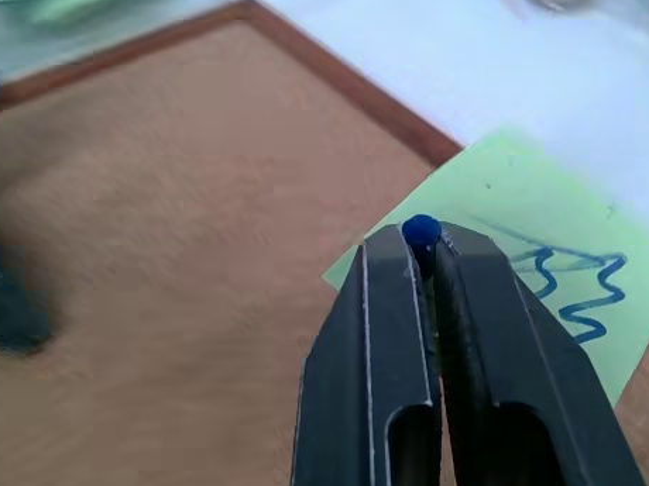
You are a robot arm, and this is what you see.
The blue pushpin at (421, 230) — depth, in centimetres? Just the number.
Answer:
9.3
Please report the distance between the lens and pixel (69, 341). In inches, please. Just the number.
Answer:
7.9
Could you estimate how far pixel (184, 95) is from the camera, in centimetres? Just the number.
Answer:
29.3
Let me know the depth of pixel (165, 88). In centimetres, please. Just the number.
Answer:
29.7
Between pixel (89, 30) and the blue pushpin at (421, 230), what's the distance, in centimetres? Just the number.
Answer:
32.1
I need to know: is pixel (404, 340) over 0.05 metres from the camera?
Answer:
yes
